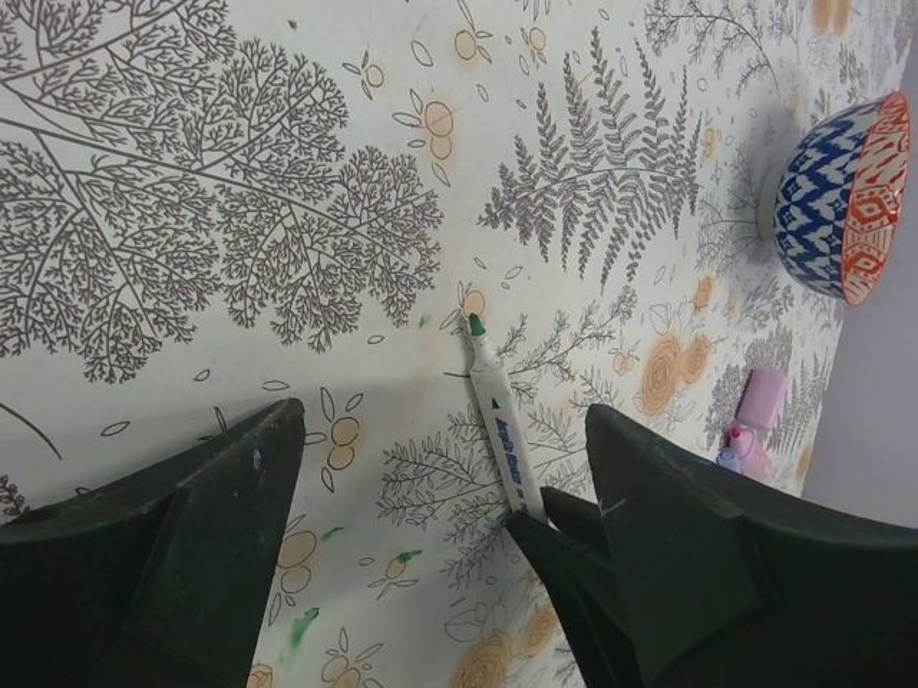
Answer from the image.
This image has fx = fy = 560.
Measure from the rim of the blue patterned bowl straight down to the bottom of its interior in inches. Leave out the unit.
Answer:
2.0
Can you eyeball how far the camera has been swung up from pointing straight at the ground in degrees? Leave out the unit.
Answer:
46
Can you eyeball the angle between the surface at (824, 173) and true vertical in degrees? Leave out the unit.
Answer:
17
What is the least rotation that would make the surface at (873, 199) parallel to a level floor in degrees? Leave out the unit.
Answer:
74
